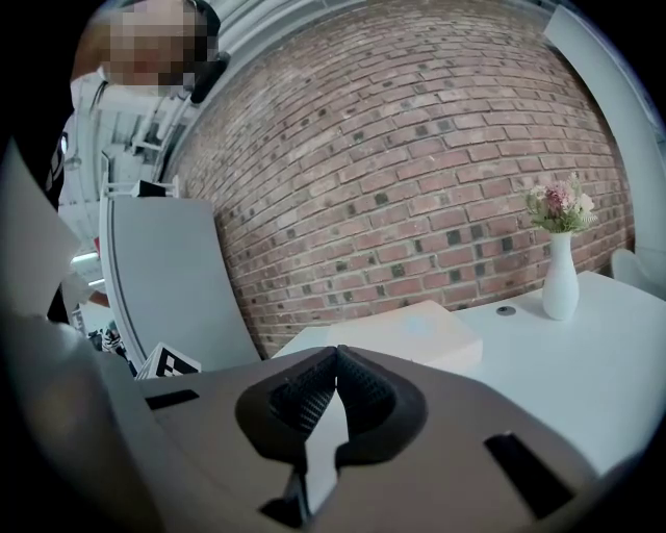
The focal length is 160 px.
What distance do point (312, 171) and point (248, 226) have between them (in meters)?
0.426

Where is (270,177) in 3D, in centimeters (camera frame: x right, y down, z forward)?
(-29.2, -41.5, 61.3)

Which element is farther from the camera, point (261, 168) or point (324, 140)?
point (261, 168)

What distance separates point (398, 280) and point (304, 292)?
0.384m

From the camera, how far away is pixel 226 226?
785 millimetres

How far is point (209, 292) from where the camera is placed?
63.7 cm

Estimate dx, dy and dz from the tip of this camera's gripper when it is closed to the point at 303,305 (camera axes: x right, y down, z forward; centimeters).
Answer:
(-13.5, 10.6, 57.6)

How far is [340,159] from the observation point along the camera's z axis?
1.620 feet

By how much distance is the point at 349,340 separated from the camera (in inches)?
15.12

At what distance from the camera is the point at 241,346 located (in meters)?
0.721

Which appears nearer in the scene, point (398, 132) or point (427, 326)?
point (427, 326)

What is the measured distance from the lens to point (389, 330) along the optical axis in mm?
373

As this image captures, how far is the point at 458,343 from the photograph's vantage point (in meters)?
0.242

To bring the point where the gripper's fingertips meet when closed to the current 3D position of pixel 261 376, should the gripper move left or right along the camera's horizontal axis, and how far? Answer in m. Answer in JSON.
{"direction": "left", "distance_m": 0.028}

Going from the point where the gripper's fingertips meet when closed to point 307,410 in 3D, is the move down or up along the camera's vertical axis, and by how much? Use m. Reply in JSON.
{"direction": "down", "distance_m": 0.029}

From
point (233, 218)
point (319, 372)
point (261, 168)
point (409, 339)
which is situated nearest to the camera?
point (319, 372)

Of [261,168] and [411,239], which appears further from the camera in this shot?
[261,168]

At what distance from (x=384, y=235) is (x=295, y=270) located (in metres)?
0.389

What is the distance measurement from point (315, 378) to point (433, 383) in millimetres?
63

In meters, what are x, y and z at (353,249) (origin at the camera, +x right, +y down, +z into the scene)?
(0.064, -0.073, 0.549)

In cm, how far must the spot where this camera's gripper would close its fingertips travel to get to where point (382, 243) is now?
45.6

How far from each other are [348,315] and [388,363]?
0.550 metres

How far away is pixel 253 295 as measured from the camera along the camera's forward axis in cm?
80.0

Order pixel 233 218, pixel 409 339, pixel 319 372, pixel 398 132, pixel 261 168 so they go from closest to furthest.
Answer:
pixel 319 372, pixel 409 339, pixel 398 132, pixel 261 168, pixel 233 218

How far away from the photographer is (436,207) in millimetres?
422

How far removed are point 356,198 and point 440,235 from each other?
0.304 meters

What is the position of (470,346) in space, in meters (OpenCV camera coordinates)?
(0.254, 0.143, 0.222)
